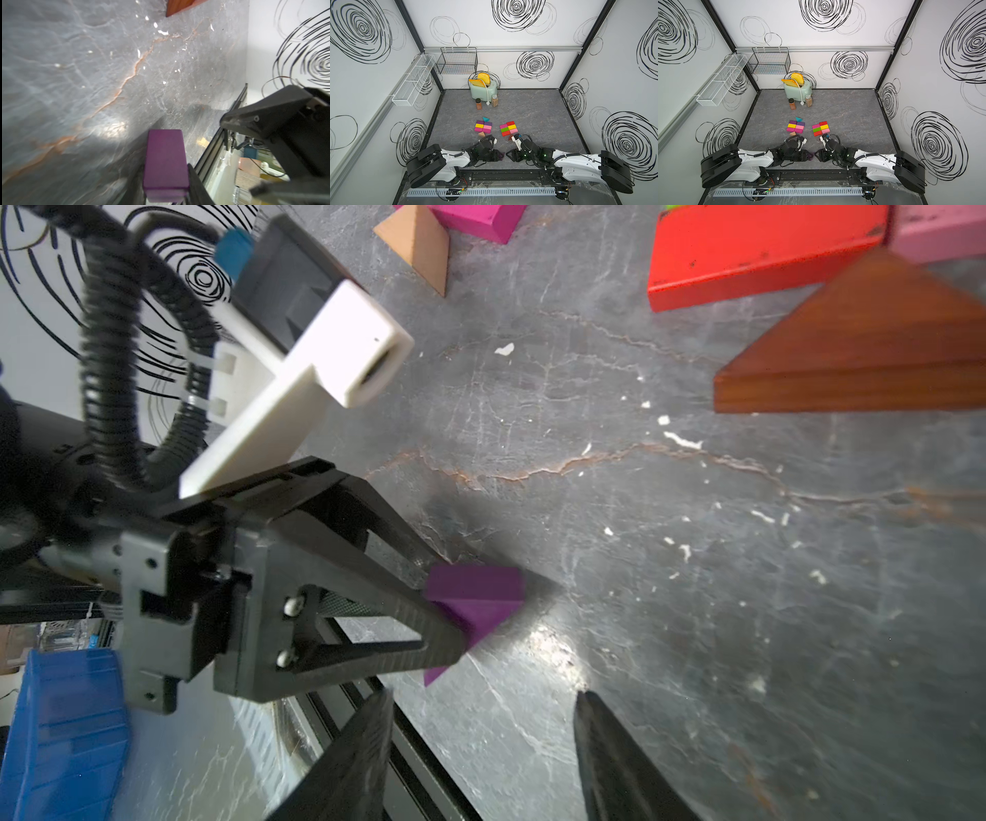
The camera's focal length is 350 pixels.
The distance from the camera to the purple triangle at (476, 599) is 135 mm.
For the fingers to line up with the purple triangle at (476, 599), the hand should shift 4 mm to the left.
